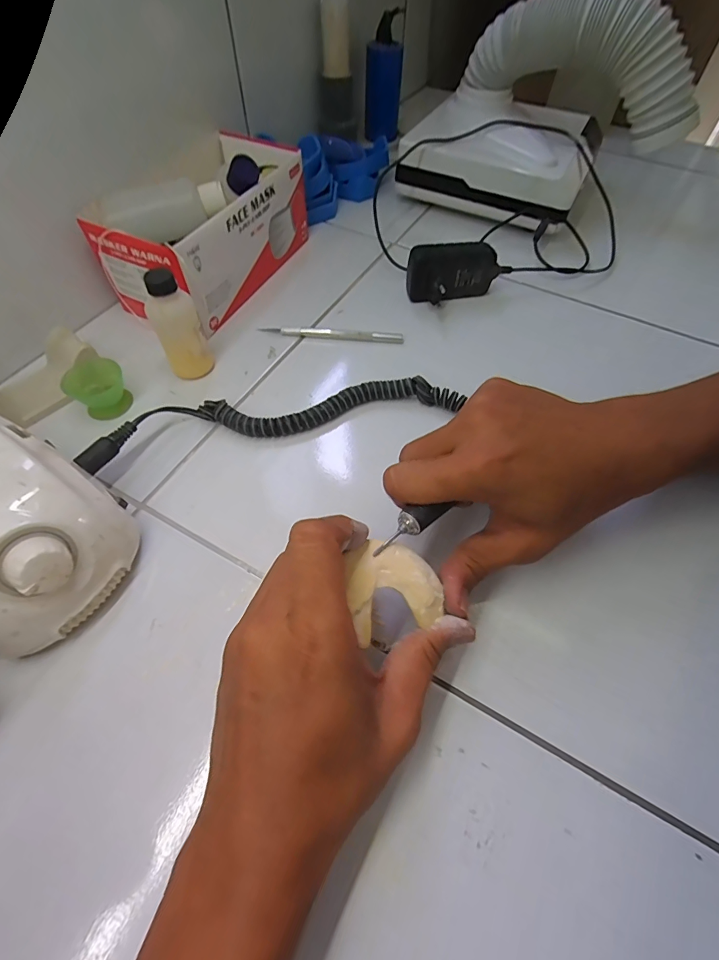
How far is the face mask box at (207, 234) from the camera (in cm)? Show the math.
Edge pixels: (104, 274), (301, 158)
Real span ≈ 22.7 cm
Span in pixels = √((301 − 104)² + (274 − 158)²) = 229 px
Focal length ≈ 420 px
Depth = focal length × real span / span in pixels = 420 × 22.7 / 229 = 41.6 cm
